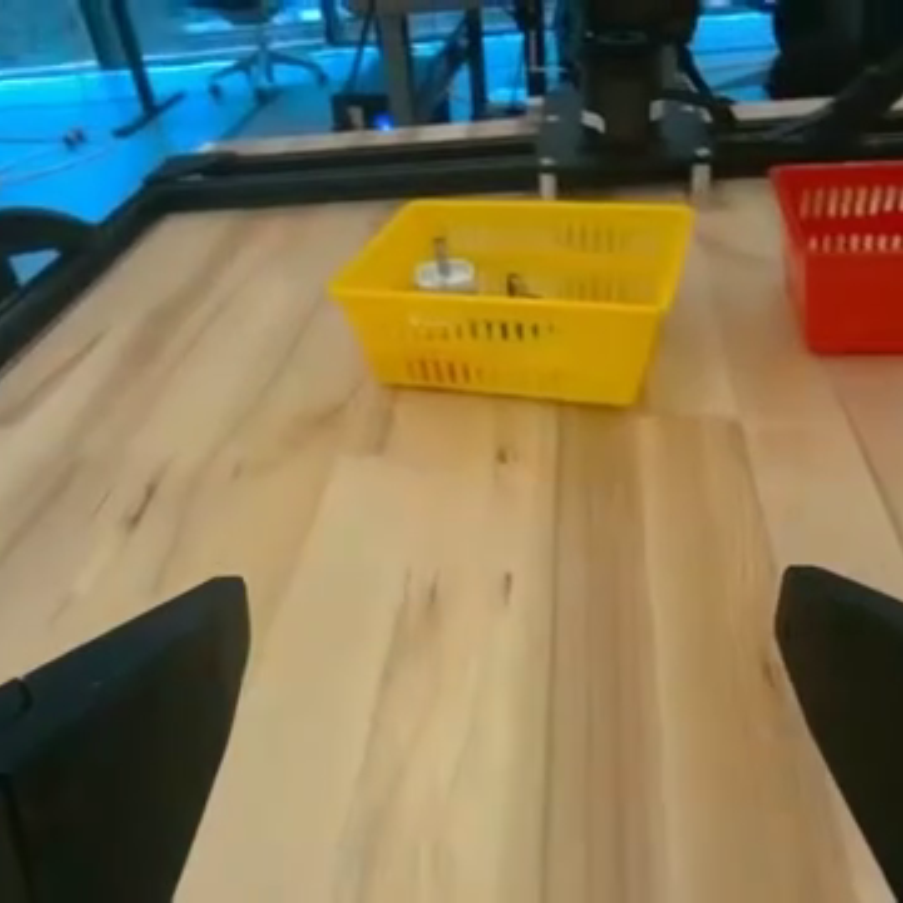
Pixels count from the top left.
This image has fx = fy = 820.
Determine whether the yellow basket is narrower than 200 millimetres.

yes

